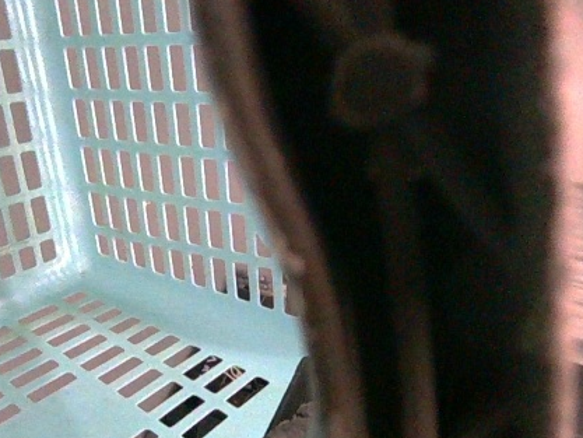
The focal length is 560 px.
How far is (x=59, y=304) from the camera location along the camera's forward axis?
322 mm

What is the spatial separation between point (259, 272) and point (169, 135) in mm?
84

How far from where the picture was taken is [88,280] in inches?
13.32

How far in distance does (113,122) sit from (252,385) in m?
0.160

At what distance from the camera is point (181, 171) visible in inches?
11.59

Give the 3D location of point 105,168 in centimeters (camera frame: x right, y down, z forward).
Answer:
(-10.6, -2.8, 32.0)

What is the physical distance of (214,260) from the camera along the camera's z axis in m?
0.301

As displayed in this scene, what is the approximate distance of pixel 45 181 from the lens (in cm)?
31.9

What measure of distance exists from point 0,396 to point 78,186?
128 millimetres

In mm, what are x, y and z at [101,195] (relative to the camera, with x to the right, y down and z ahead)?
(-111, -14, 327)

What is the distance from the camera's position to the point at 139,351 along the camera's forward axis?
0.283 m

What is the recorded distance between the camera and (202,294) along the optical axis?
0.310 meters

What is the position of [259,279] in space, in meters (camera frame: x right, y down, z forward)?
(-0.017, 0.031, 0.288)

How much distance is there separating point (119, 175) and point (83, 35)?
7.5 centimetres

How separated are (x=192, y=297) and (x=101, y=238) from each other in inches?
2.85

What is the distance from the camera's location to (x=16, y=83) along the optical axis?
0.973 ft

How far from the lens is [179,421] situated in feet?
0.788

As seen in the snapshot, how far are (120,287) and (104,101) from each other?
107 mm
